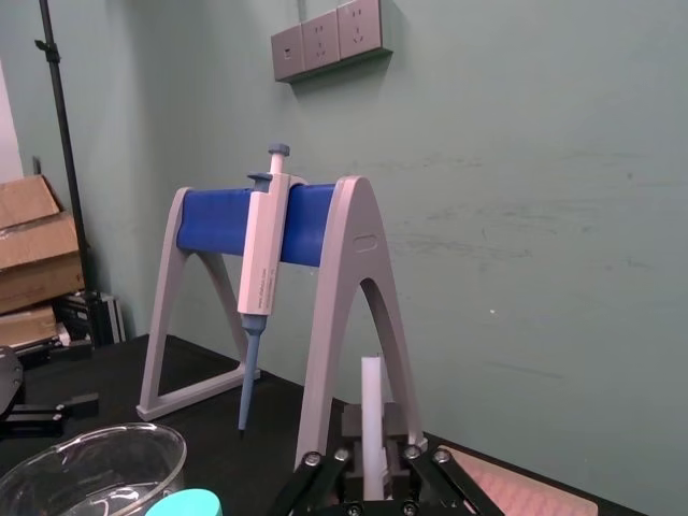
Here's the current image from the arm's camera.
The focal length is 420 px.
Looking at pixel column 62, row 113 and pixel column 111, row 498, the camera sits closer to pixel column 111, row 498.
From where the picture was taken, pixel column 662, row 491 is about 56.7 cm away.
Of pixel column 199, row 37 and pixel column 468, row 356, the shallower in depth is pixel column 468, row 356.
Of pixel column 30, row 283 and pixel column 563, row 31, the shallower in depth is pixel column 563, row 31.
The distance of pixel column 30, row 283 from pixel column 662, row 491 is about 184.7 cm.
